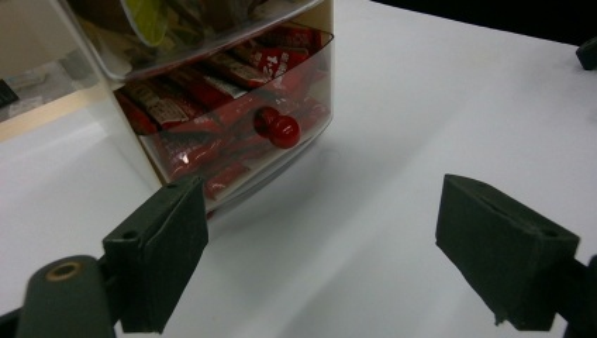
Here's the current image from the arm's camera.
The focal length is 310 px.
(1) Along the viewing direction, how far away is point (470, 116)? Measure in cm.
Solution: 24.4 cm
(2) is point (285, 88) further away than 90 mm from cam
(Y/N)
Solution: Y
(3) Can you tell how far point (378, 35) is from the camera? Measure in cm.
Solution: 35.9 cm
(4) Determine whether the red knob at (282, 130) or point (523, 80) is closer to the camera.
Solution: the red knob at (282, 130)
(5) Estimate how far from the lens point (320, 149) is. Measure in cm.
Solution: 22.9 cm
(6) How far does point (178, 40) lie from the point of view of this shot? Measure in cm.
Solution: 12.6 cm
